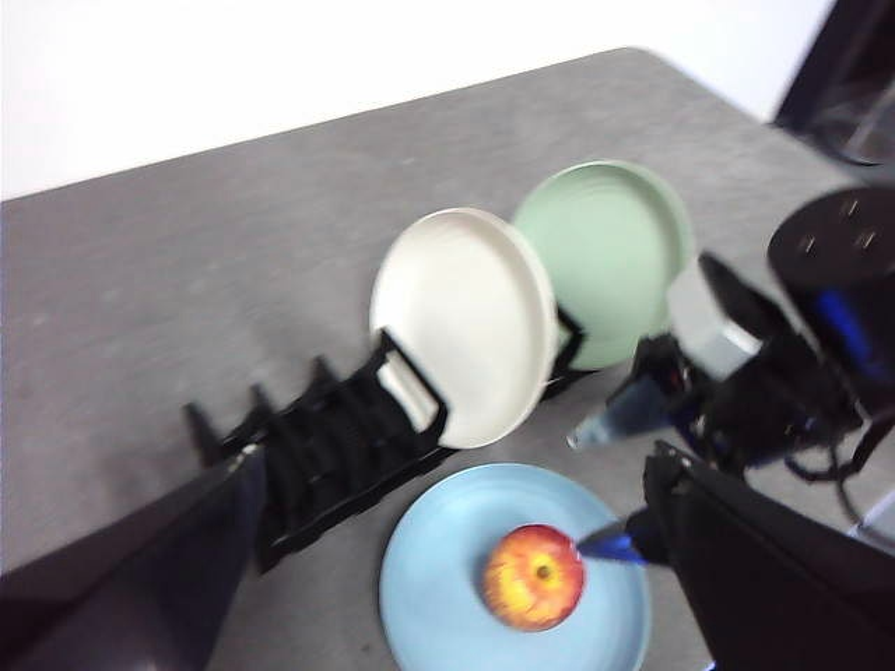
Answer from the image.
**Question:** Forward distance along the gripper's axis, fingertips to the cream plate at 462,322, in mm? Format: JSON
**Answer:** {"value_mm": 421}

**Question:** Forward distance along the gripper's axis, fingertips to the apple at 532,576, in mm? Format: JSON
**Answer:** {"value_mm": 251}

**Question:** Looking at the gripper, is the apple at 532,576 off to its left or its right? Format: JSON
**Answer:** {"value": "right"}

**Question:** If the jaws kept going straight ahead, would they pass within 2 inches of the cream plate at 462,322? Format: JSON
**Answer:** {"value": false}

